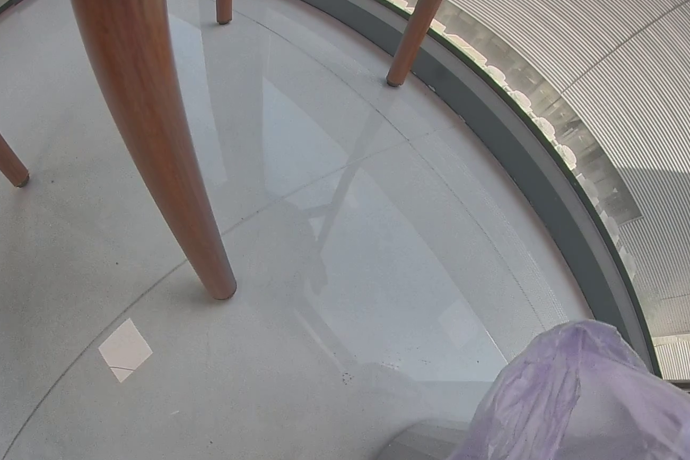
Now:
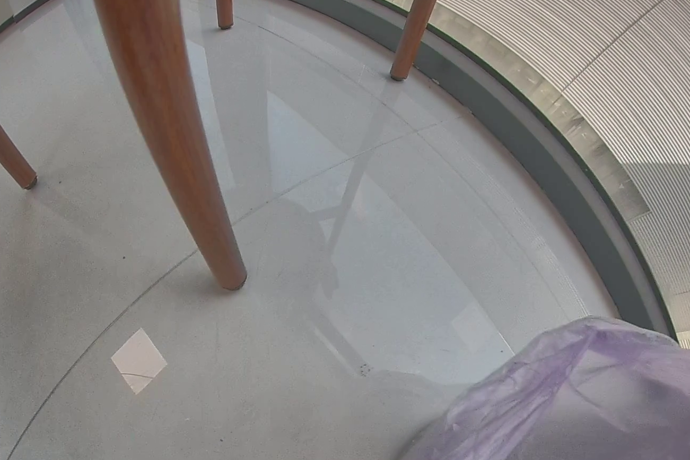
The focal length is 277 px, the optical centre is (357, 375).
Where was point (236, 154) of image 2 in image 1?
[229, 160]
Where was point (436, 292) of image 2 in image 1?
[417, 303]
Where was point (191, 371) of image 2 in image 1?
[183, 375]
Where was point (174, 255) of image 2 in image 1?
[168, 262]
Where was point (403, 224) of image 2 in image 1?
[389, 235]
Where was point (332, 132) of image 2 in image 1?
[324, 140]
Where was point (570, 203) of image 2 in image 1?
[555, 215]
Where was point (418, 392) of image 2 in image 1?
[397, 397]
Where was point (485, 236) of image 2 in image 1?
[468, 248]
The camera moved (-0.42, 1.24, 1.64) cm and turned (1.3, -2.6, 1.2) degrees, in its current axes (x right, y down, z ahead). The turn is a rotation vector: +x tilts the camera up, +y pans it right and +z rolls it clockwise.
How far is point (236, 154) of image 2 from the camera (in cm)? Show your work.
In image 1: (229, 160)
Lens distortion: too large to triangulate
Depth ≈ 24.3 cm
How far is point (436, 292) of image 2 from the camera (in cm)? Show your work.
In image 1: (417, 303)
Lens distortion: small
Without the rotation = (417, 303) rotated by (-1.3, 2.6, -1.2) degrees = (428, 308)
Parallax in y = 308 - 292 = 16 px
Pixels from centre = 308 - 375 = -67 px
Depth = (focal length * move down - pixels from centre * move ahead) / parallax = (277 * 1.24 - (-67) * 1.64) / 16 = (343.48 - (-109.88)) / 16 = 453.36 / 16 = 28.3 cm
